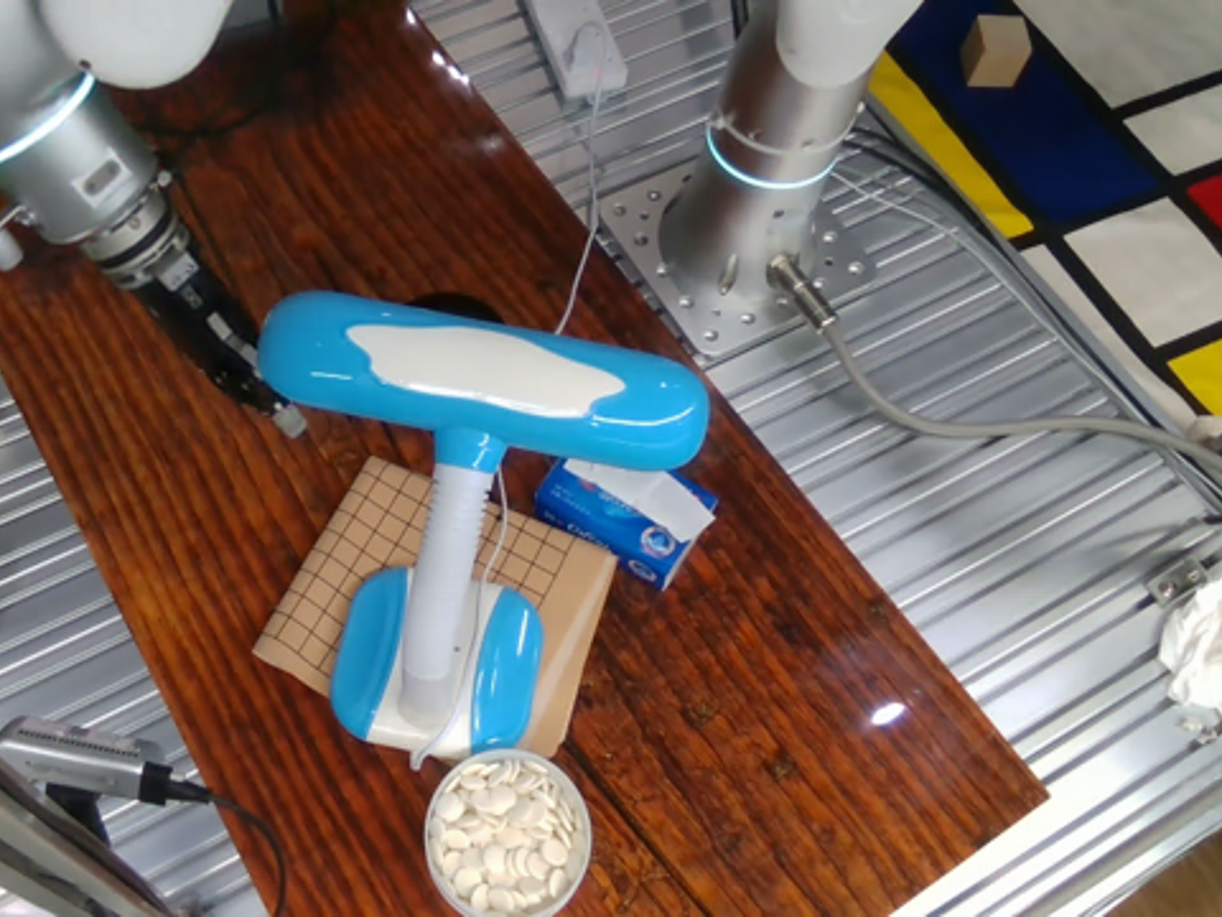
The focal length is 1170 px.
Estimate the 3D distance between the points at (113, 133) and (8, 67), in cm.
7.9
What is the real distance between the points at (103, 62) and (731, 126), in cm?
60.1
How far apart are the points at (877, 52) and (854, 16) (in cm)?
5.8
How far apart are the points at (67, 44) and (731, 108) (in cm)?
61.0
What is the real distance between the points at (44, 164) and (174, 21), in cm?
17.6
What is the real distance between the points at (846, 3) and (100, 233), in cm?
57.5
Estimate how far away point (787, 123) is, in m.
1.004
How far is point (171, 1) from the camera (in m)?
0.634
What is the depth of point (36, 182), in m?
0.775
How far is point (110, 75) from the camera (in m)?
0.649
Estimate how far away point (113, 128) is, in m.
0.787
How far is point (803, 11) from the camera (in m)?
0.892
